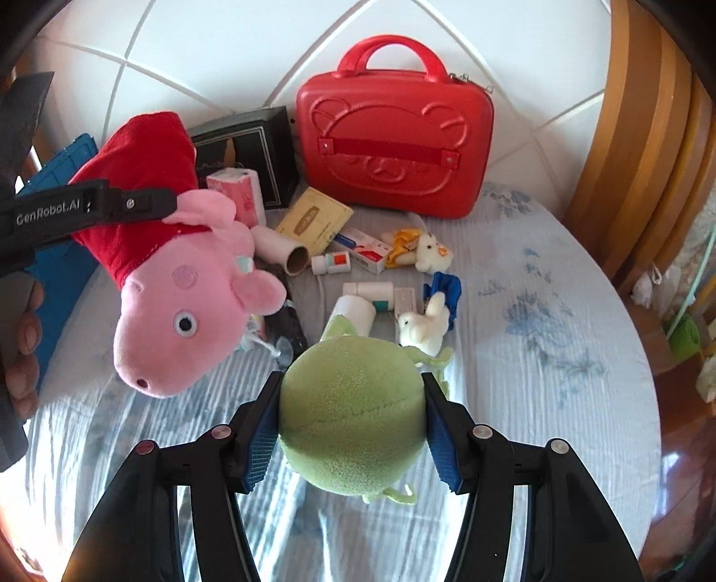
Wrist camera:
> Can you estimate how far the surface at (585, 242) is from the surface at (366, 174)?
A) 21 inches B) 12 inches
A
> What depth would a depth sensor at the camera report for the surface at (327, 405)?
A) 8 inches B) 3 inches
B
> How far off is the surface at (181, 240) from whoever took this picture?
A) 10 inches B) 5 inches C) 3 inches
B
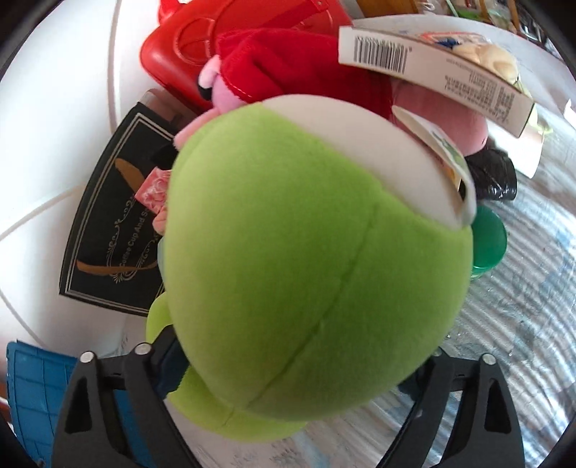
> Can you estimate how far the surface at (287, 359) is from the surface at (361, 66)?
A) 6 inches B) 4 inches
B
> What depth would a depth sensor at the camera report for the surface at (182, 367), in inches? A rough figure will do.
3 inches
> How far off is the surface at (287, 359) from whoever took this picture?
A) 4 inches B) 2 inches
B
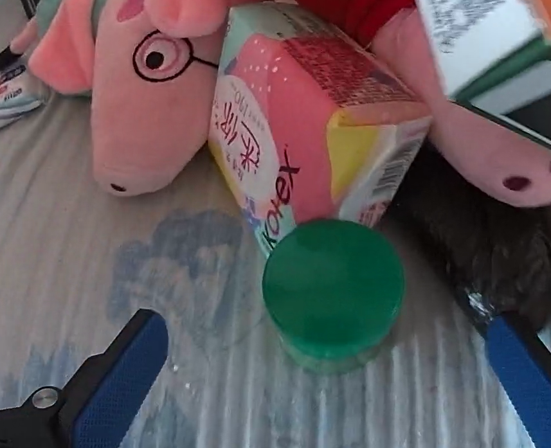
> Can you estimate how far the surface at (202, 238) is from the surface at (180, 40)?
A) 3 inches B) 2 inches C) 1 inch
A
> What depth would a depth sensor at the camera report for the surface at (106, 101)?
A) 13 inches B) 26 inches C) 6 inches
C
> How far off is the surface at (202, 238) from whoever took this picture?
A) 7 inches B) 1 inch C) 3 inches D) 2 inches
A
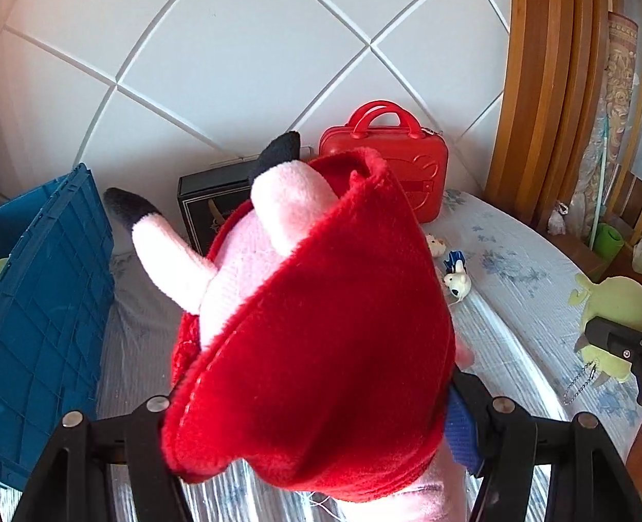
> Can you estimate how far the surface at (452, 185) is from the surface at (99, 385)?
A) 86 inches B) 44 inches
B
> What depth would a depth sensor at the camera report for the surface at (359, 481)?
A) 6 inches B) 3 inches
B
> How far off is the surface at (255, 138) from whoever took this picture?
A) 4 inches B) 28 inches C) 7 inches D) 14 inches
B
